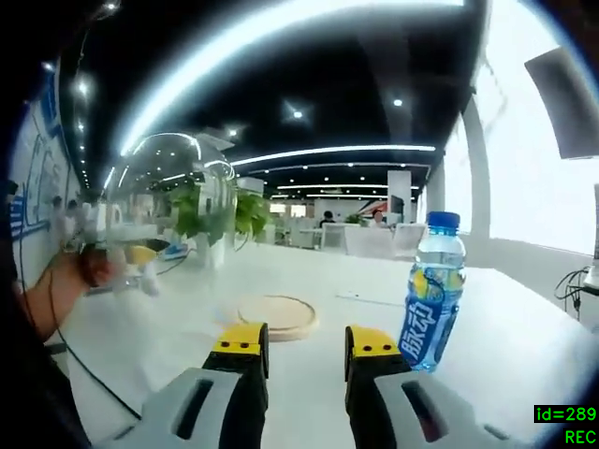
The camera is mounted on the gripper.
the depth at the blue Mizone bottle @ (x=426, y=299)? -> 16.7 centimetres
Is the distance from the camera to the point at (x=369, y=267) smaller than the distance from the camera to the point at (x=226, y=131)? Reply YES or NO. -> YES
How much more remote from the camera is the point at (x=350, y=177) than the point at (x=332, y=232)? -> 315.4 centimetres
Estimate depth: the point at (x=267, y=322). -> 30.3 centimetres
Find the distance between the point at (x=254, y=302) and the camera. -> 37.5 centimetres
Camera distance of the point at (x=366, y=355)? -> 7.2 centimetres
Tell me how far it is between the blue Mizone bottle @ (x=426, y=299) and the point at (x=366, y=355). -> 13.5 centimetres
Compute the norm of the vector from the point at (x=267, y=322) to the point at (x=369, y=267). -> 64.7 centimetres
